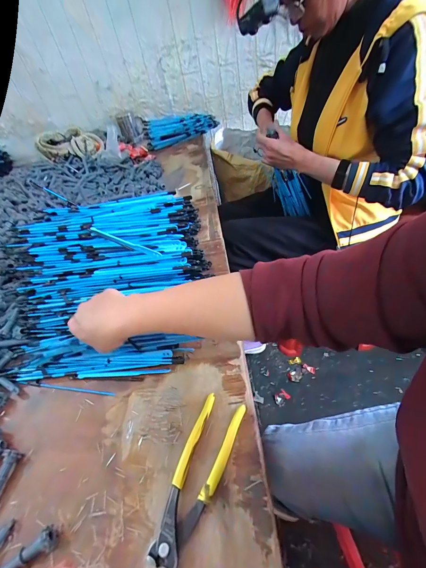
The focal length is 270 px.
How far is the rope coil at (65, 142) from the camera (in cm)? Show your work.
Endpoints: (35, 145), (104, 141)
Physical span ≈ 27.2 cm
Span in pixels = sqrt((104 - 35)^2 + (145 - 141)^2) = 69 px
Depth = focal length * physical span / span in pixels = 270 * 27.2 / 69 = 106.4 cm
